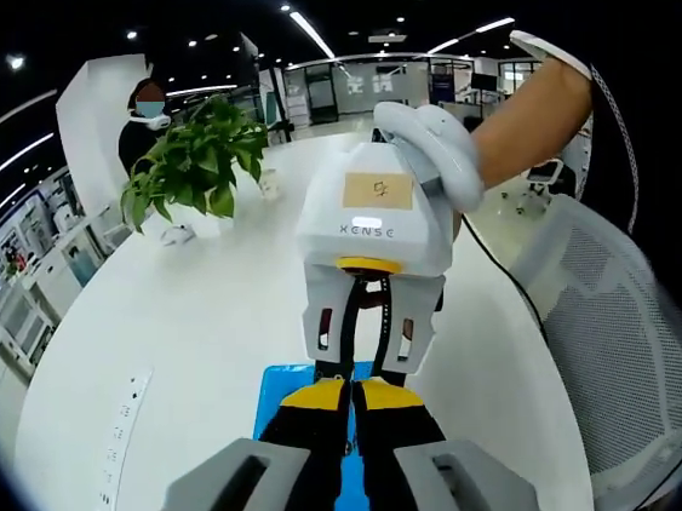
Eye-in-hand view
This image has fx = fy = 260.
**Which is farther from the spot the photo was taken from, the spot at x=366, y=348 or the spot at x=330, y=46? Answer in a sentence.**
The spot at x=330, y=46 is the farther one.

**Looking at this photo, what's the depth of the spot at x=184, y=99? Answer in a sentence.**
That's 4.14 m.

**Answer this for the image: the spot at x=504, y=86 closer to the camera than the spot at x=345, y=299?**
no

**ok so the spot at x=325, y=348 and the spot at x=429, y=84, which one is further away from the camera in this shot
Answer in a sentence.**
The spot at x=429, y=84 is more distant.

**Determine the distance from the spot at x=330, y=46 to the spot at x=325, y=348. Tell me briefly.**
Somewhere around 6.65 m.

